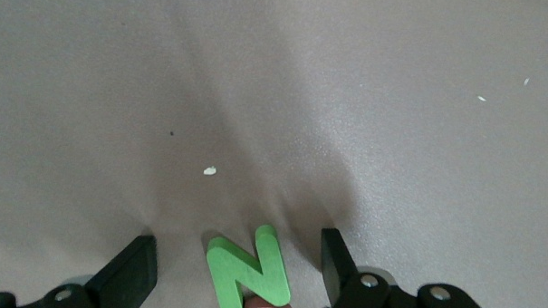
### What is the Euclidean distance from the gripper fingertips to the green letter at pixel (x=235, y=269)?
2.6 centimetres.

